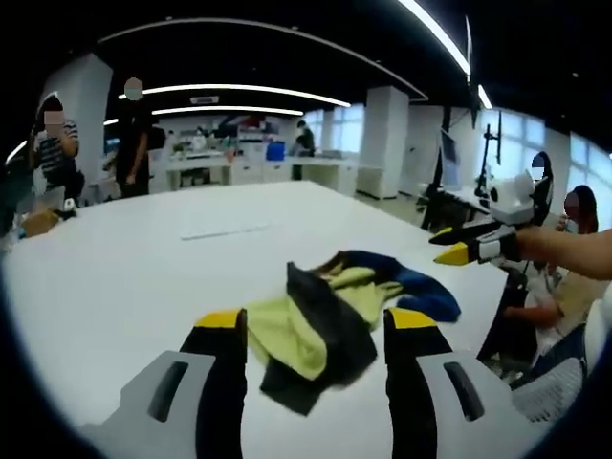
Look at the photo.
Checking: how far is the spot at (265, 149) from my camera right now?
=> 243 cm
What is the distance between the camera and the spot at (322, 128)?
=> 560 cm
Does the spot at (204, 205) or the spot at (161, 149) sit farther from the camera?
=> the spot at (161, 149)
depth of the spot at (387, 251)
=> 50 cm
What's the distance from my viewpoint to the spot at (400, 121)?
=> 371 cm
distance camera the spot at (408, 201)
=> 416 cm
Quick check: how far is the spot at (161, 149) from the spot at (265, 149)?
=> 134 cm
